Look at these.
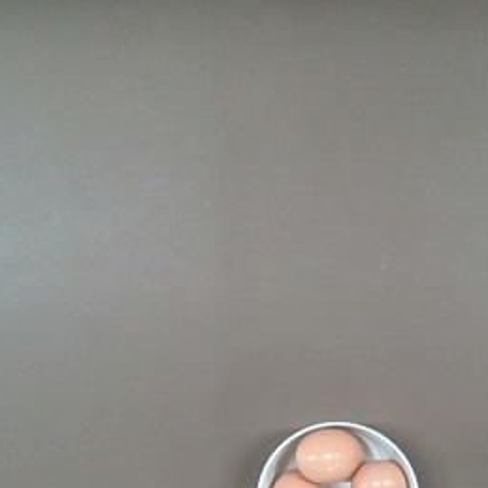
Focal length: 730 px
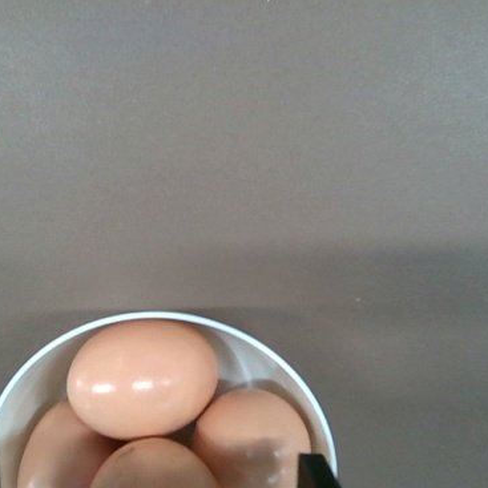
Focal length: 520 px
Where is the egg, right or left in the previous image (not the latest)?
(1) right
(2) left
1
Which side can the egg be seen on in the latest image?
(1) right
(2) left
2
